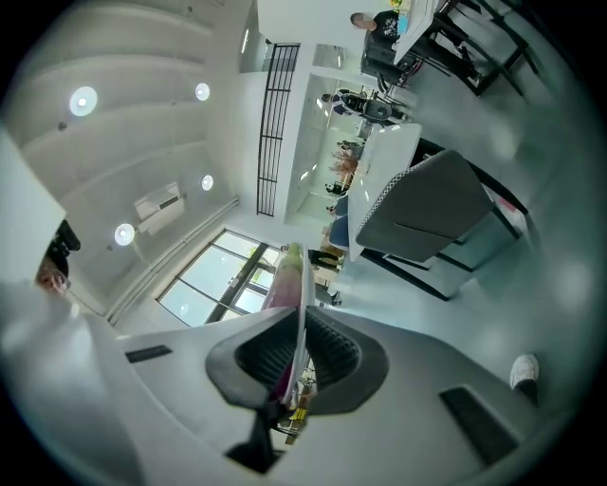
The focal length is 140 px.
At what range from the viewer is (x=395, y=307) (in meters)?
1.229

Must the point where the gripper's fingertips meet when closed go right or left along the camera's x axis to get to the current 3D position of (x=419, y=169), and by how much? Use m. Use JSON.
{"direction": "right", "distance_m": 0.271}

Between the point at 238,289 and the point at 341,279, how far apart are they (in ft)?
9.791

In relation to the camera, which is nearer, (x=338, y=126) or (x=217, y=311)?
(x=217, y=311)

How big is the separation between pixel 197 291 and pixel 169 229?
2.532 metres

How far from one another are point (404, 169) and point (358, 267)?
102.46 inches

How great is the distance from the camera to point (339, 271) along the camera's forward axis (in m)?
4.114

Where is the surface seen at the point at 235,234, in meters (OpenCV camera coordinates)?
(-2.739, -0.210, 5.621)

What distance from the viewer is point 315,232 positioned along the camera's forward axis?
20.730 feet

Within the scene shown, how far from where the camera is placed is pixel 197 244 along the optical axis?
14.253 feet

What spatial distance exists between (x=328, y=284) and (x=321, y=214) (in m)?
4.082

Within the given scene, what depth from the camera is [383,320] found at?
4.379ft

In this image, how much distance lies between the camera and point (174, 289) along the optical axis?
3.350 m

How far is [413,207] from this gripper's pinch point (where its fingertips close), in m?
0.398

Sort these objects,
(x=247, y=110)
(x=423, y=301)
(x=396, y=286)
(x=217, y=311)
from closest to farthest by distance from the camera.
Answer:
(x=423, y=301)
(x=396, y=286)
(x=217, y=311)
(x=247, y=110)

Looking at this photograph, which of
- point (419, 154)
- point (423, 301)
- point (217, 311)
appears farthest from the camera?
point (217, 311)

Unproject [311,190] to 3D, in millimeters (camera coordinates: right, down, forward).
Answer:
(624, -3256, 9097)

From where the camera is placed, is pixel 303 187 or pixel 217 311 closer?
pixel 217 311

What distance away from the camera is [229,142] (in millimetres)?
4596

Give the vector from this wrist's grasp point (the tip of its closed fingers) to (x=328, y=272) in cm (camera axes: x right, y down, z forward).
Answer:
(80.3, 93.2, 408.9)

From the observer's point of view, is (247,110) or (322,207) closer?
(247,110)

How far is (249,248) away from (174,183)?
3462 millimetres

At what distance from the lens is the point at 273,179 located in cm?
527.5

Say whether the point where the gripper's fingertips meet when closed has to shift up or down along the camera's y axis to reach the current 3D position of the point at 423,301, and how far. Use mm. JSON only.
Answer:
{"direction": "down", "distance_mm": 443}

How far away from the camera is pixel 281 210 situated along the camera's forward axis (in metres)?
5.967

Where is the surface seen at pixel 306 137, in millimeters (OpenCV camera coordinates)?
(186, -3970, 4851)

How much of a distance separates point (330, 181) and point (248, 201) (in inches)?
209.82
